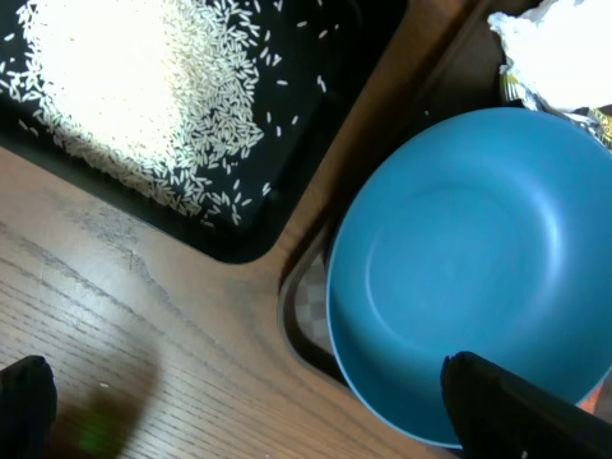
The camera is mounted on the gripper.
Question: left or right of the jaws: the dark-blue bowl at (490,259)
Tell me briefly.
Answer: That's right.

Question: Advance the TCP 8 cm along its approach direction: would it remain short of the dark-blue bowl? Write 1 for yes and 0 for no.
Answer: 1

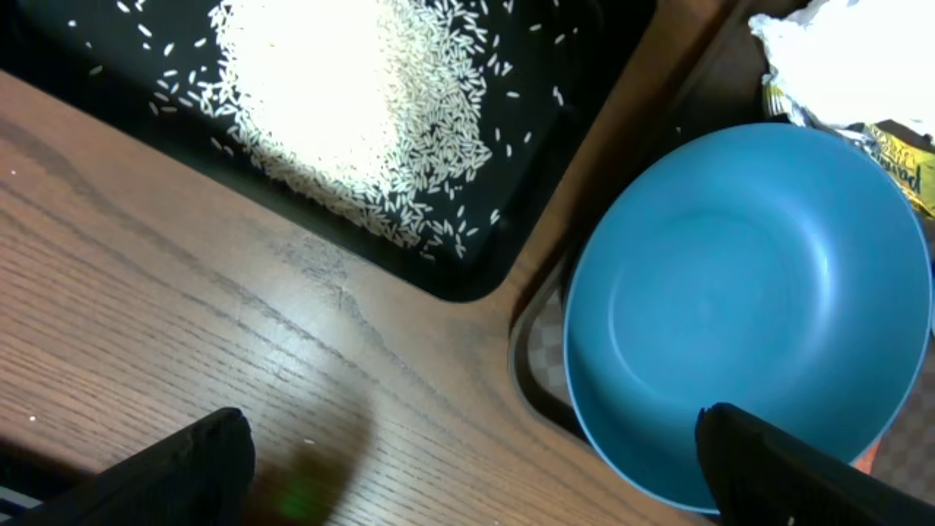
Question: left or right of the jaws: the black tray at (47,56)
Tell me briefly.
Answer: That's left.

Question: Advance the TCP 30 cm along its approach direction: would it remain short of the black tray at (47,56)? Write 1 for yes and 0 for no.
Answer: 0

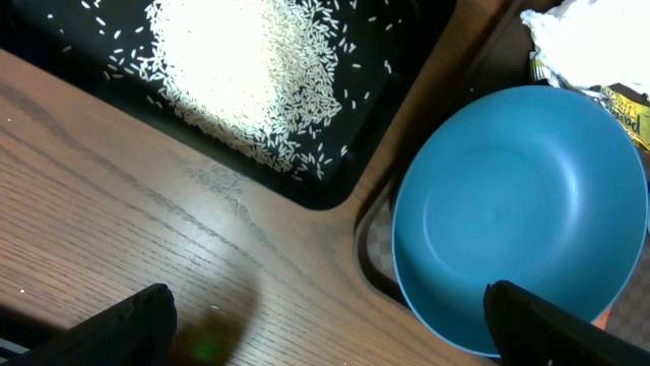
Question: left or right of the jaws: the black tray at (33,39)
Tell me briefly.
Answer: That's left.

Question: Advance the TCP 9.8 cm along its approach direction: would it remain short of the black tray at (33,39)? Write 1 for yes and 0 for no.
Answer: 1

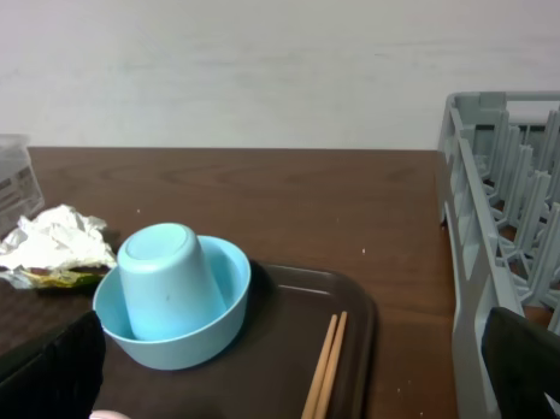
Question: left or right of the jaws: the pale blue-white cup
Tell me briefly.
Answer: That's left.

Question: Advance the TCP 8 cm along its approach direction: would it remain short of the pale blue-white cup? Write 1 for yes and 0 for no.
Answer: 1

